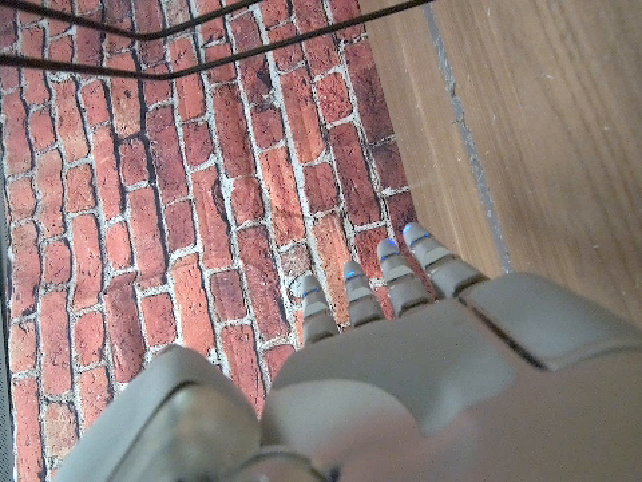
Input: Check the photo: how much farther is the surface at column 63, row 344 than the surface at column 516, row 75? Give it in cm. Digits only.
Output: 38.3
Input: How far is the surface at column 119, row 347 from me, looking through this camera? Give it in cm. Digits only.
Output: 54.4
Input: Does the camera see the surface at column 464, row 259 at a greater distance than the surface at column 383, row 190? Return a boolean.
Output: false
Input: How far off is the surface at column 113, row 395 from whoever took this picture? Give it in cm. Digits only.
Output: 53.0
